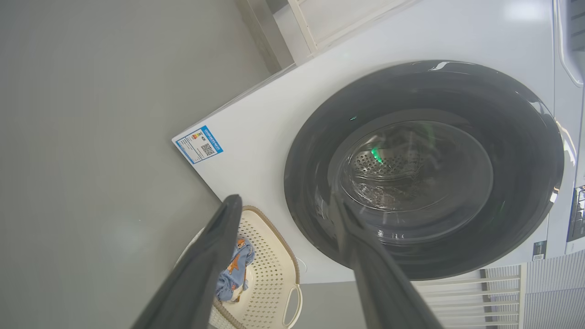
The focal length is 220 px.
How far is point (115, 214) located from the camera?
38.7 centimetres

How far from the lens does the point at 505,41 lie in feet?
0.920

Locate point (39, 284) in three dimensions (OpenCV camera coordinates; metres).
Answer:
(-0.330, 0.160, 0.280)

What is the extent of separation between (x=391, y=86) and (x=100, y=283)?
53.1 cm

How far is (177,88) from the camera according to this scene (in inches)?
23.04

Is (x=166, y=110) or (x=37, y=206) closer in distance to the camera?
(x=37, y=206)

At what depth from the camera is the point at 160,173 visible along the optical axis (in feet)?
1.585

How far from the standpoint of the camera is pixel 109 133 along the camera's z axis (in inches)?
16.34

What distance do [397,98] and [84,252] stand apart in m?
0.528

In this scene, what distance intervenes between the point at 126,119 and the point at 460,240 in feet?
2.362

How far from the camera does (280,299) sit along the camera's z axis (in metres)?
0.557

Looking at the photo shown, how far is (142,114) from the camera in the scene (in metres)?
0.485

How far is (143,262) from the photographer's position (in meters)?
0.404

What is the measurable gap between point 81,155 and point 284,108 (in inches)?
13.70

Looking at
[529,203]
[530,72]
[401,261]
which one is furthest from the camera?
[401,261]

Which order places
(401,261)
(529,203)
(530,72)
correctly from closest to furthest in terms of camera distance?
1. (530,72)
2. (529,203)
3. (401,261)

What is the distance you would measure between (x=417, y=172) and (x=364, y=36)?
0.297m

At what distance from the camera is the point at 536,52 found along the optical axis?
0.279 m

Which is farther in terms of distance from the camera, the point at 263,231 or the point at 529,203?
the point at 263,231

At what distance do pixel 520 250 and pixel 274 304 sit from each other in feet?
1.825

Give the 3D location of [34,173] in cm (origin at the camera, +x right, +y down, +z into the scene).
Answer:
(-36.6, 1.5, 30.9)

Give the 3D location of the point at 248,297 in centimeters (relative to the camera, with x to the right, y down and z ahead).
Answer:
(-10.7, 34.9, 58.2)

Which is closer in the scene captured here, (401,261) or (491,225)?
(491,225)
